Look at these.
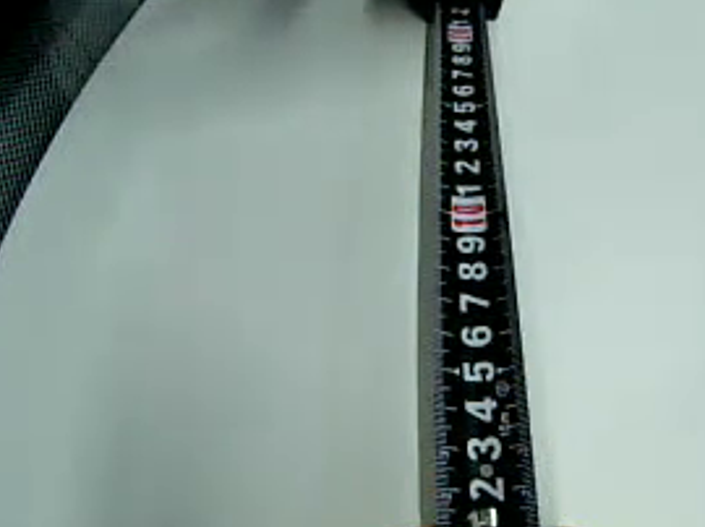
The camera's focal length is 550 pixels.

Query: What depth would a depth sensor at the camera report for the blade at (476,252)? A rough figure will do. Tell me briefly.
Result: Estimated at 15 cm.
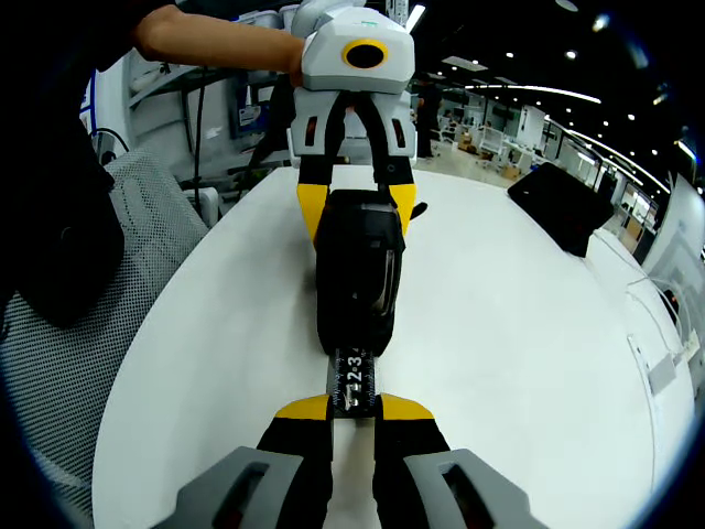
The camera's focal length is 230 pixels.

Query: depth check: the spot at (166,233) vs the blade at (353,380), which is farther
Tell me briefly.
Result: I think the spot at (166,233).
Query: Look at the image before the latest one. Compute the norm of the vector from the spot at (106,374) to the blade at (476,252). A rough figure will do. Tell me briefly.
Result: That's roughly 13 cm.
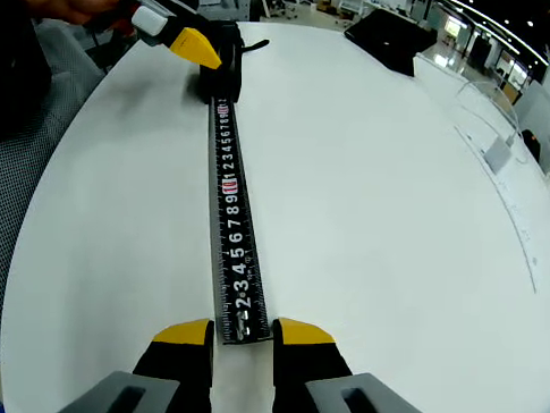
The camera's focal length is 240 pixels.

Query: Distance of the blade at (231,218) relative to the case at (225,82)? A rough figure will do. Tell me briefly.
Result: roughly 15 cm
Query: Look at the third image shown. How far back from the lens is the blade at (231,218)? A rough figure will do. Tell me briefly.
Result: 15 cm, roughly.
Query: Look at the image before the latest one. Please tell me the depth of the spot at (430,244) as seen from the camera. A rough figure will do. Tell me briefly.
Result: Around 25 cm.
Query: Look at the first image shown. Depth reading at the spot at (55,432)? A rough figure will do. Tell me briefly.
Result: That's 16 cm.
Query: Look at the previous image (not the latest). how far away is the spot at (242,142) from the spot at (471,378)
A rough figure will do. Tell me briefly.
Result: Just about 143 cm.
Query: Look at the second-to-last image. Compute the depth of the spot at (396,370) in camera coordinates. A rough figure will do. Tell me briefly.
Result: The spot at (396,370) sits about 14 cm away.
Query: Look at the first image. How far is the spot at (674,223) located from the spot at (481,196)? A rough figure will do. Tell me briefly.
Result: Somewhere around 7 cm.
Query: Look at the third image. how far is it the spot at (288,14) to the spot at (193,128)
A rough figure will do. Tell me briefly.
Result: I get 420 cm.
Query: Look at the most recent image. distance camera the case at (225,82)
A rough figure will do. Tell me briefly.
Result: That's 22 cm.
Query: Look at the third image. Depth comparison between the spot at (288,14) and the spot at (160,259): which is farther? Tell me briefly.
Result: I'd go with the spot at (288,14).
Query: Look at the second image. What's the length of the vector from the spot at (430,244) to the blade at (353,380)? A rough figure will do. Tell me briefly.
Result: I get 18 cm.
